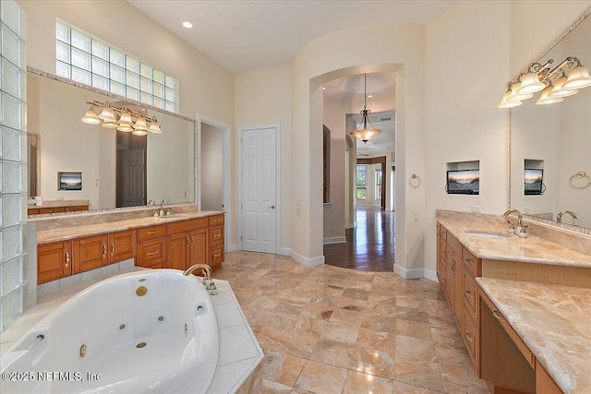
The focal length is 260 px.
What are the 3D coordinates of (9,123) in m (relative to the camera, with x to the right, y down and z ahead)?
(-1.64, -0.42, 1.47)

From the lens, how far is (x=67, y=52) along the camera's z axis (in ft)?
8.71

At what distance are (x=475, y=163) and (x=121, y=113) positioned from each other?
14.3 ft

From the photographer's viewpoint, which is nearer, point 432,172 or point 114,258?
point 114,258

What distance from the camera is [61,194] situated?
2.58 metres

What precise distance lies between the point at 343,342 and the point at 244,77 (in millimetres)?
4981

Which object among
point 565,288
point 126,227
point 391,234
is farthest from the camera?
point 391,234

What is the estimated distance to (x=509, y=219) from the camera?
106 inches

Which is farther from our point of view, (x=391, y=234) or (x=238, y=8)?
(x=391, y=234)

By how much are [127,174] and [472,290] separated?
12.4ft

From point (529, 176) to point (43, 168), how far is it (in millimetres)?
4545

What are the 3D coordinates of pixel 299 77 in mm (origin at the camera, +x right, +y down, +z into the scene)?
(72, -2067, 4438)

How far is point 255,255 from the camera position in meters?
4.88

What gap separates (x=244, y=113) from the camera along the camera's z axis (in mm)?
5184

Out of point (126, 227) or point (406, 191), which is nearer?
point (126, 227)

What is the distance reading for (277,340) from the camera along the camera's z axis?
2174mm

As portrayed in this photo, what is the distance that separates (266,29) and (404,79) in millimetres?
2126

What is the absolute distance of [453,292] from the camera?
2.28 m

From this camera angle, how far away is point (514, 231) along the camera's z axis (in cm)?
235

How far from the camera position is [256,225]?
16.8 feet

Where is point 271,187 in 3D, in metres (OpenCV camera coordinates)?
(-0.46, -0.18, 4.96)

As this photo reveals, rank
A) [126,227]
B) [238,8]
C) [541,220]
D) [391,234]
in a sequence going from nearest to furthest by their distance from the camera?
1. [541,220]
2. [126,227]
3. [238,8]
4. [391,234]

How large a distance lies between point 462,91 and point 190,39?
13.1ft
